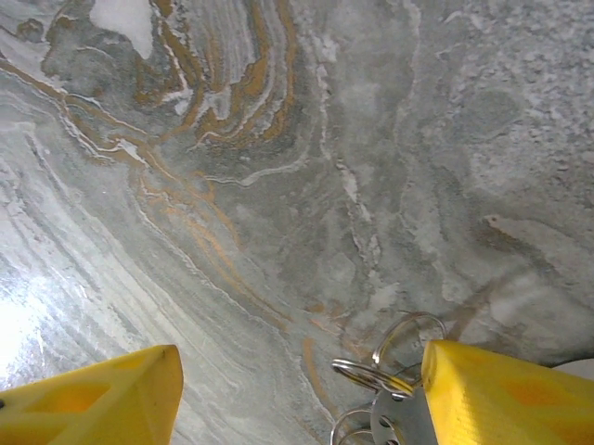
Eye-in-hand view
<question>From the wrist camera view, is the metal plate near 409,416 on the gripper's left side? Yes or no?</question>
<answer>no</answer>
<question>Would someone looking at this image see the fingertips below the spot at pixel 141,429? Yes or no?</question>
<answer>no</answer>
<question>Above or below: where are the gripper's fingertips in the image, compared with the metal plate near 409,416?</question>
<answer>above</answer>
